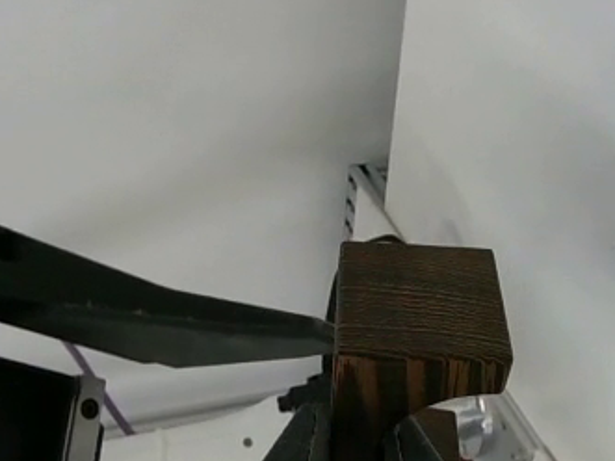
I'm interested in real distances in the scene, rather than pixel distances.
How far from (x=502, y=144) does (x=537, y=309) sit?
0.123m

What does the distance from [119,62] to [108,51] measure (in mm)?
15

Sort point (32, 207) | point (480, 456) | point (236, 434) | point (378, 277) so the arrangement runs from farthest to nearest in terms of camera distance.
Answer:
1. point (32, 207)
2. point (480, 456)
3. point (236, 434)
4. point (378, 277)

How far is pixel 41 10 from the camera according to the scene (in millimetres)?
703

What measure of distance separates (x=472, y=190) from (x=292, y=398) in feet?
0.715

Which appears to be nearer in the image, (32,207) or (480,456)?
(480,456)

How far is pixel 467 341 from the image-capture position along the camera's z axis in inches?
4.77

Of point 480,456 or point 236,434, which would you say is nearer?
point 236,434

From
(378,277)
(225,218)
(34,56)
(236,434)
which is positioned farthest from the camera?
(225,218)

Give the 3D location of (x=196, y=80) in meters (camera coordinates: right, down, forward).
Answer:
(-0.111, -0.149, 0.773)

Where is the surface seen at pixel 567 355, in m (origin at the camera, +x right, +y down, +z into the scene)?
(0.175, 0.084, 0.473)

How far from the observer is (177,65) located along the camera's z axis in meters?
0.760

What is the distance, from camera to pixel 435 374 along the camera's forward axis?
0.397ft

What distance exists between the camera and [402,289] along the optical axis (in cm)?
13.0

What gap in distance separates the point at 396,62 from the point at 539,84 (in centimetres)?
34.8

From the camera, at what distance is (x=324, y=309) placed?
986 millimetres

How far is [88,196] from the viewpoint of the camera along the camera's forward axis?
2.671ft

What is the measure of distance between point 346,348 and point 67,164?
0.720 metres

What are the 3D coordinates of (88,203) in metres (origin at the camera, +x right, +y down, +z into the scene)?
(-0.235, -0.027, 0.818)

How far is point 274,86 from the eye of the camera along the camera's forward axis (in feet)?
2.611

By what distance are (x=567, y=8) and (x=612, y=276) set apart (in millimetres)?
162

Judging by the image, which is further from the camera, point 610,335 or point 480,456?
point 480,456

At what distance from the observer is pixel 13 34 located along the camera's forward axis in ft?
2.325
